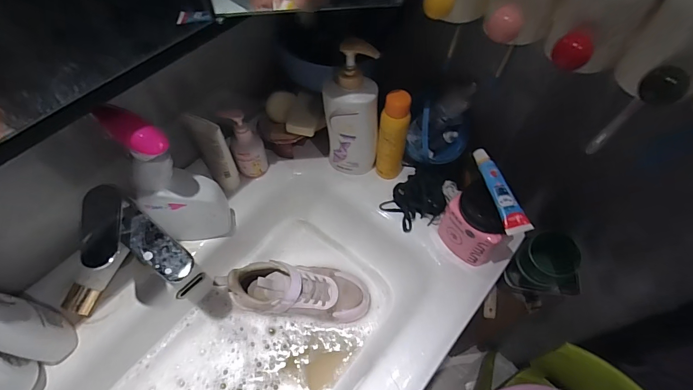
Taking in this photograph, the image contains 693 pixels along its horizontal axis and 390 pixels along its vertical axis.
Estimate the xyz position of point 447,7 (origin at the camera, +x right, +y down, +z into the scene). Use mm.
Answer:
(112, -210, 412)

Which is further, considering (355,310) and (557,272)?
(557,272)

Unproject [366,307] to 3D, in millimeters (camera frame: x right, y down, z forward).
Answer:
(33, 186, 609)

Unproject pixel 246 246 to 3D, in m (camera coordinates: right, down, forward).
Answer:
(-0.183, 0.095, 0.663)

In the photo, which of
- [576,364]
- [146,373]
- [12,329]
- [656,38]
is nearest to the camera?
[656,38]

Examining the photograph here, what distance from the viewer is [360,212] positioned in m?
0.689

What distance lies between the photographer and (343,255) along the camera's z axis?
0.683 meters

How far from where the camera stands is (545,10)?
0.378 metres

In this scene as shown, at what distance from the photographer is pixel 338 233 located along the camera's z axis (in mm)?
695

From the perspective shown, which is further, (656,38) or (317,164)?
(317,164)

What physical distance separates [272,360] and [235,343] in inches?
2.70

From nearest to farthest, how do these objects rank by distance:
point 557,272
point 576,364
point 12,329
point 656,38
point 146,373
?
point 656,38, point 12,329, point 146,373, point 557,272, point 576,364

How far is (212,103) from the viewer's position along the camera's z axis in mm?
622

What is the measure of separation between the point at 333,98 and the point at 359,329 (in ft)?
1.224

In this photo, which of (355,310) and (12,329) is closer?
(12,329)

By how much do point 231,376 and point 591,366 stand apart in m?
0.750

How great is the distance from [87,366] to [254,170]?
1.237 feet

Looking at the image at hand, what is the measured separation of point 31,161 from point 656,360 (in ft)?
5.667

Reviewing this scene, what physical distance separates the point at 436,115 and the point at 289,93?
0.863 feet

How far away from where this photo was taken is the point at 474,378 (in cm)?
121.8

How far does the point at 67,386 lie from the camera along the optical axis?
1.621 feet

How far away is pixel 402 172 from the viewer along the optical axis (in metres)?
0.663

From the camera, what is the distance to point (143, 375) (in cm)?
56.6
